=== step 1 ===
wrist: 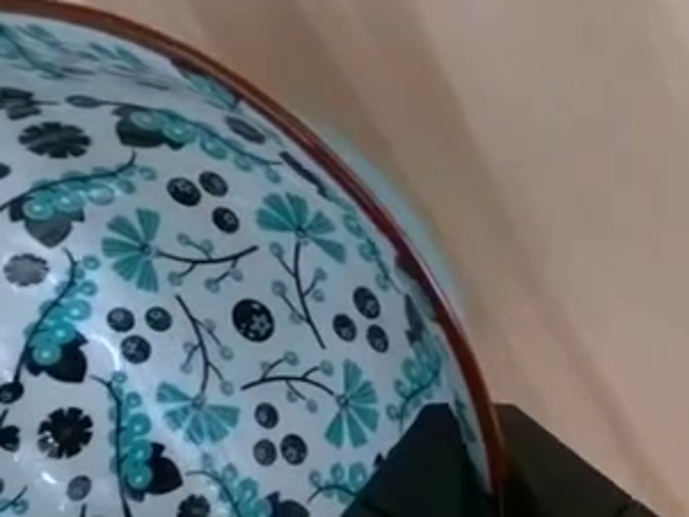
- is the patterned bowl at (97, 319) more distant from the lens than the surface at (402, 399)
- Yep
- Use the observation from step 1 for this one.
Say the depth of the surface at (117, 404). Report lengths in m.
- 0.152 m
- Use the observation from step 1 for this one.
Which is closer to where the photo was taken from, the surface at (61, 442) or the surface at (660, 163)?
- The surface at (660, 163)
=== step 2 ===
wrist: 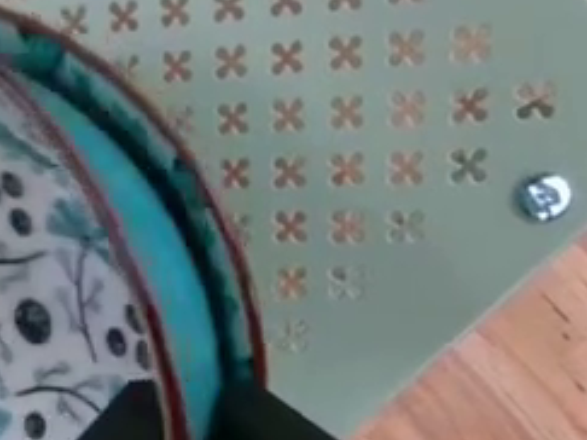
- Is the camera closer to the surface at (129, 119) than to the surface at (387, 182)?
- Yep
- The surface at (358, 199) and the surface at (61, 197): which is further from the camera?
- The surface at (358, 199)
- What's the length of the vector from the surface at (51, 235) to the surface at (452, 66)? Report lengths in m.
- 0.080 m
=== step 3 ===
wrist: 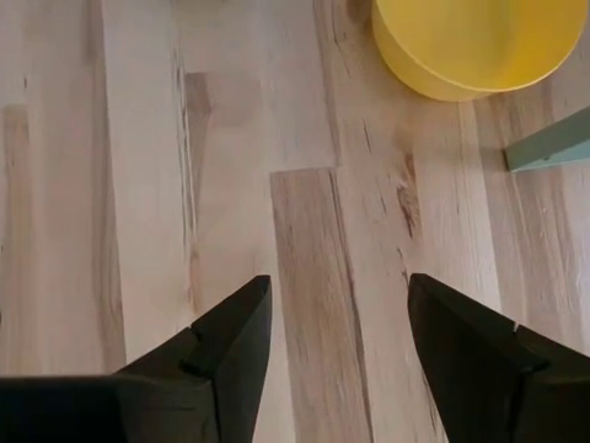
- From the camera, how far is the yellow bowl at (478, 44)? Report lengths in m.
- 0.249 m
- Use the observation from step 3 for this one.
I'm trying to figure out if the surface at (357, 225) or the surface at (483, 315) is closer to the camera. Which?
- The surface at (483, 315)
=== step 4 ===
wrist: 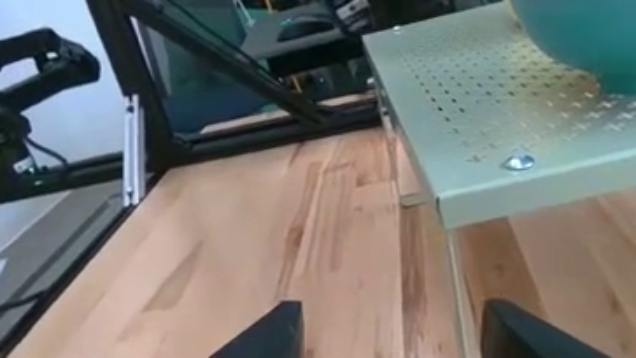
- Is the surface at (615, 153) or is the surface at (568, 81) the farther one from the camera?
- The surface at (568, 81)
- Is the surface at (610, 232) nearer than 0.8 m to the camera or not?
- Yep
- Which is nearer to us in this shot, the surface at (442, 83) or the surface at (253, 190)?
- The surface at (442, 83)
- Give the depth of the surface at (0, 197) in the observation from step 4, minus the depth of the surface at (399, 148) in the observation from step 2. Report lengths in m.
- 0.712 m
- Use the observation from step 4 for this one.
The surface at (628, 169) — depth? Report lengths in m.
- 0.169 m
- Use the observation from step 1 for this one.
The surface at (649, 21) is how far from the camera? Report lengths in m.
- 0.119 m
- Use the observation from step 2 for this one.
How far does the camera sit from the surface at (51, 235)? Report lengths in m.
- 0.140 m
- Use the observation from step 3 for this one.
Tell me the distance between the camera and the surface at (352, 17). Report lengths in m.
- 0.248 m
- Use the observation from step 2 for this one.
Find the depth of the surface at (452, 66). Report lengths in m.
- 0.156 m
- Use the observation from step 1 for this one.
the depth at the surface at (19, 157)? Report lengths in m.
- 0.138 m
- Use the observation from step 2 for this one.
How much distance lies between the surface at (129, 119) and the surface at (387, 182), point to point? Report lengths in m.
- 0.065 m
